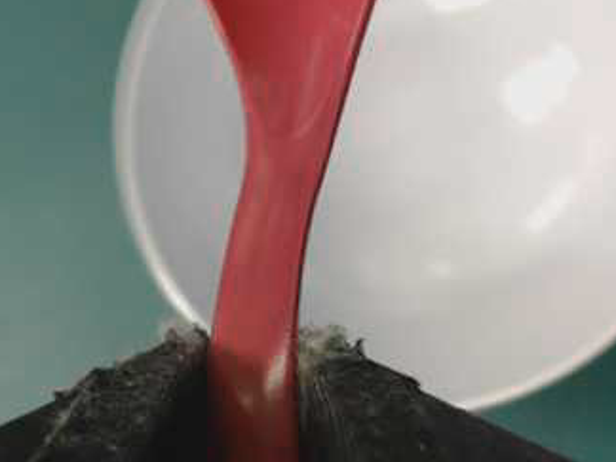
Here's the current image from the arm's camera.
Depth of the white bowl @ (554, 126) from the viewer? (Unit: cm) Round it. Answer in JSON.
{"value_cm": 34}
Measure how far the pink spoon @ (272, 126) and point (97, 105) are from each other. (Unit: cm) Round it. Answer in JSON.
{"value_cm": 26}
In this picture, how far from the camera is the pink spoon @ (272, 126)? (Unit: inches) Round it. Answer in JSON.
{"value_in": 6}
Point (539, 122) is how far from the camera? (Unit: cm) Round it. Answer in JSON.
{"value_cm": 34}
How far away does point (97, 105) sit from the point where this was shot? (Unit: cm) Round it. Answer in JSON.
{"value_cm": 41}
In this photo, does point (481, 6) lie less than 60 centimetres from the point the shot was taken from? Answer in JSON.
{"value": true}
